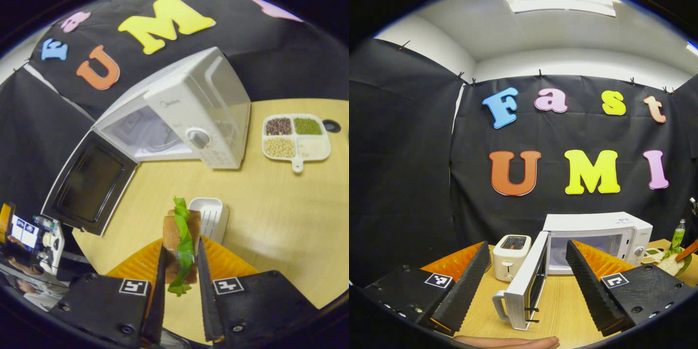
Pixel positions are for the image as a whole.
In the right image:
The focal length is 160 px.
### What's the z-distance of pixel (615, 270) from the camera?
7 centimeters

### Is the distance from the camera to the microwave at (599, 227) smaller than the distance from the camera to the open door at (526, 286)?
No

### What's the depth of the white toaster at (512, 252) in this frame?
45 centimeters

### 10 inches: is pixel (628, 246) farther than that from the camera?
Yes

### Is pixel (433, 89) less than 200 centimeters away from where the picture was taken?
Yes

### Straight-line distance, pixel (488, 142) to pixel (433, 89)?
58 centimeters

